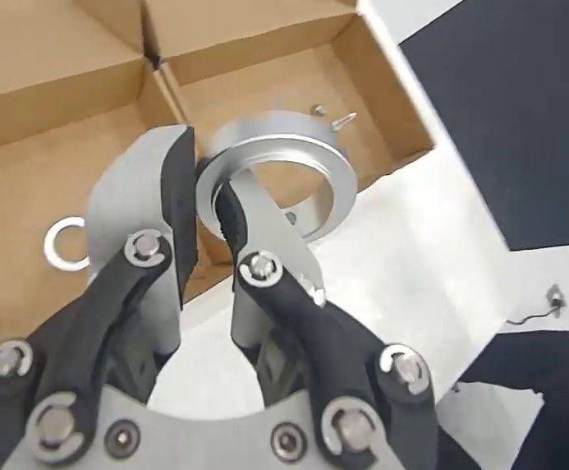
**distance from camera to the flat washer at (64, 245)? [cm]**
Close to 34.6 centimeters.

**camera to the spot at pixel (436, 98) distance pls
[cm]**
About 128.0 centimeters from the camera.

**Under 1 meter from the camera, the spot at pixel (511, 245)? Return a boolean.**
false

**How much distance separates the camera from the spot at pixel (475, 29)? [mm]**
It's 1107 millimeters away.

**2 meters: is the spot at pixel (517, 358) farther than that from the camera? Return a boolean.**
false

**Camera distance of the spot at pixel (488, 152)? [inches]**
The camera is 49.2 inches from the spot at pixel (488, 152).

